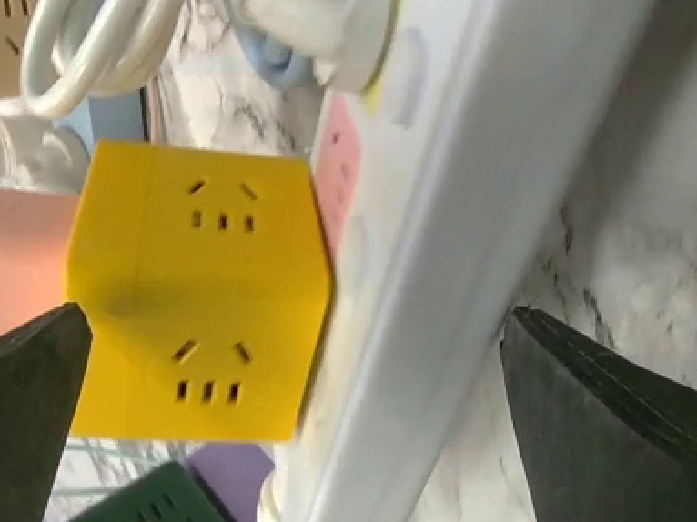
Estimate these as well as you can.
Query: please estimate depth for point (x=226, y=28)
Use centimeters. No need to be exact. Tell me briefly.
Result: Looks like 26 cm.
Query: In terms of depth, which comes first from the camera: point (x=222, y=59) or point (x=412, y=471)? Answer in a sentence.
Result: Point (x=412, y=471) sits closer.
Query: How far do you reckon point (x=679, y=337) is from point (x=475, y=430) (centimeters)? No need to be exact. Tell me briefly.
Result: 8 cm or so.
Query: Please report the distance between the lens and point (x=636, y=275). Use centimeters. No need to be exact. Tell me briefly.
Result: Depth: 17 cm.
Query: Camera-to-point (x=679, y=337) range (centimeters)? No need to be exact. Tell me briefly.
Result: Close to 16 cm.
